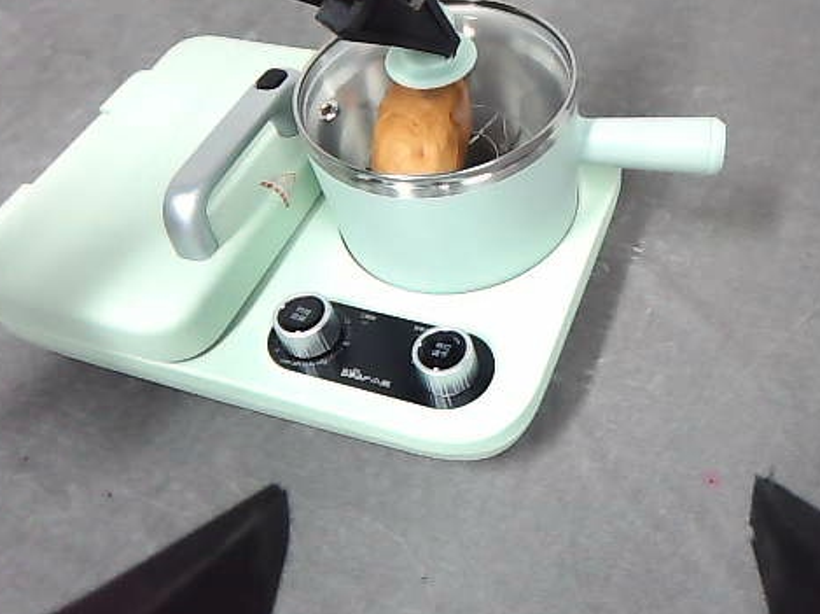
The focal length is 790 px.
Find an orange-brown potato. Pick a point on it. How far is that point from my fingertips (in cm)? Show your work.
Where the fingertips would meet: pixel (525, 508), depth ≈ 12.3 cm
Orange-brown potato: pixel (422, 133), depth ≈ 42.6 cm
Forward = object depth - fingertip depth = 42.6 - 12.3 = 30.3 cm
Right of the fingertips ≈ -5.4 cm
Down from the fingertips ≈ -13.0 cm
Total distance = √(forward² + right² + down²) = √(30.3² + (-5.4)² + (-13.0)²) = 33.4 cm
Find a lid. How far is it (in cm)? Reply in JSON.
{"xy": [76, 265], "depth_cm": 45.6}
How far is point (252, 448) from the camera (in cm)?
47.4
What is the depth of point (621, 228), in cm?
55.6
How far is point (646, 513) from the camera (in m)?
0.429
